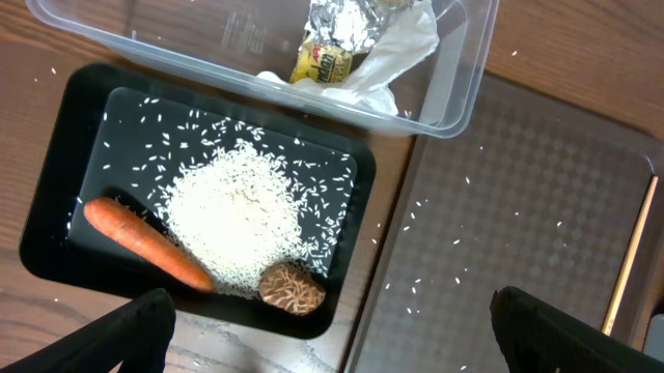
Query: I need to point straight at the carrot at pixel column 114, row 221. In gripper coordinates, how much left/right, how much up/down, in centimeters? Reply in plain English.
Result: The sideways and vertical offset from the gripper's axis to the carrot at pixel column 114, row 221 is 19.5 centimeters left and 8.6 centimeters down.
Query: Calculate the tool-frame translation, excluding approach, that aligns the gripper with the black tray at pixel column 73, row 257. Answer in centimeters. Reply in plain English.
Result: The sideways and vertical offset from the gripper's axis to the black tray at pixel column 73, row 257 is 24.8 centimeters left and 12.8 centimeters down.
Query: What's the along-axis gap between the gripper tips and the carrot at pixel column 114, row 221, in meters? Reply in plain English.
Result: The fingertips would draw even with the carrot at pixel column 114, row 221 after a forward move of 0.182 meters.
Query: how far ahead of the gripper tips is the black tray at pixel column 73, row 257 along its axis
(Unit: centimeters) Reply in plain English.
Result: Projected onto the approach axis, the distance from the fingertips to the black tray at pixel column 73, row 257 comes to 18.4 centimeters.
